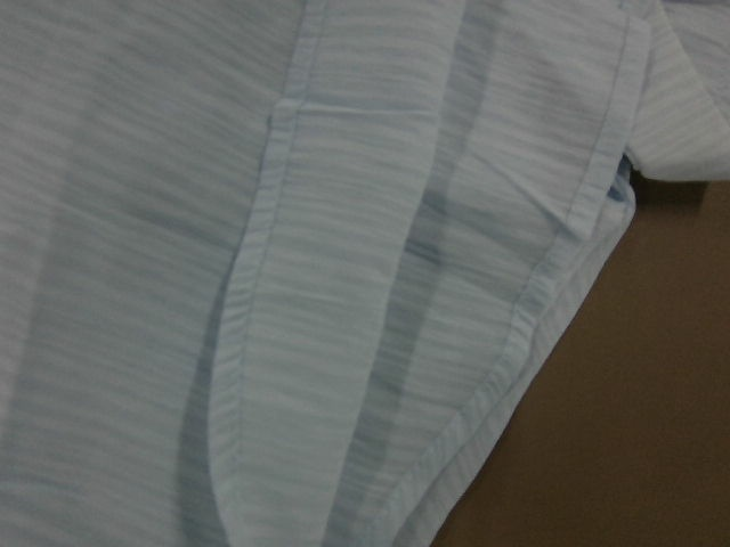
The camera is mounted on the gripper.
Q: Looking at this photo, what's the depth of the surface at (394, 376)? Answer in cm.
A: I'd say 16.8 centimetres.
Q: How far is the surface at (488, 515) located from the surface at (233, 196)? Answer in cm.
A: Looks like 13.2 centimetres.
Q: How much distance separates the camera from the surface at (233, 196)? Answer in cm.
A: Somewhere near 16.0 centimetres.
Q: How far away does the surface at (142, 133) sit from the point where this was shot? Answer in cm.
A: Approximately 15.5 centimetres.
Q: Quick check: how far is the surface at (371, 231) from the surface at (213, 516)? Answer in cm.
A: 9.8 centimetres
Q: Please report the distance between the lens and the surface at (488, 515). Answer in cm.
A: I'd say 17.4 centimetres.
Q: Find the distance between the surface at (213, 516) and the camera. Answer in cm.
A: The surface at (213, 516) sits about 15.6 centimetres away.
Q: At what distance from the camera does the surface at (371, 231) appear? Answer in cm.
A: About 16.8 centimetres.
